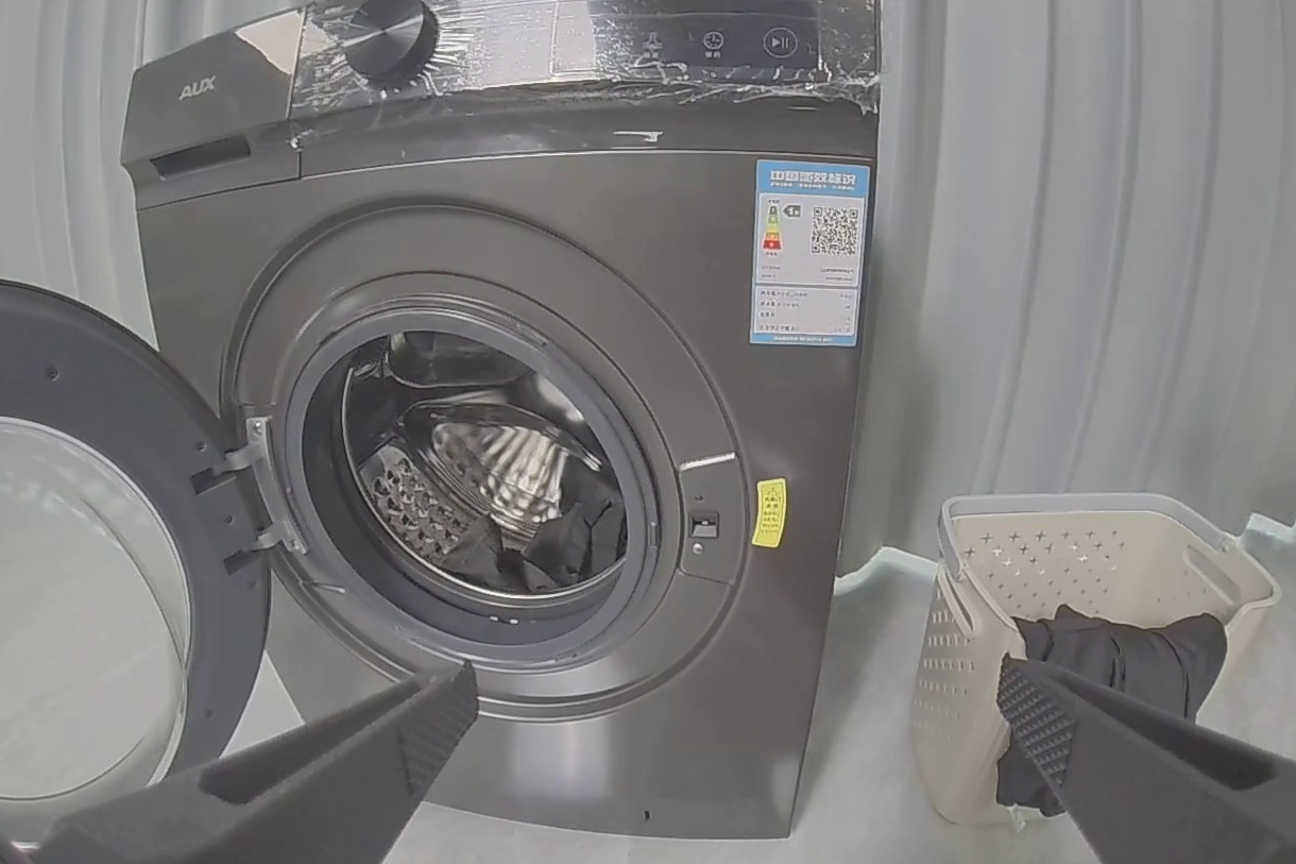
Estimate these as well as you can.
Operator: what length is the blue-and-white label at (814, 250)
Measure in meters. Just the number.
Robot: 0.110
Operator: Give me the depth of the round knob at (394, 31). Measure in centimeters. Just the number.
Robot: 26.2
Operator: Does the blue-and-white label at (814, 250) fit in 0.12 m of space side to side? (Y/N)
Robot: Y
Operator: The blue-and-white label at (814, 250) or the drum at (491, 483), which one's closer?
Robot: blue-and-white label
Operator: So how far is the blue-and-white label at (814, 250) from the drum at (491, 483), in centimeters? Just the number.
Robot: 57.8
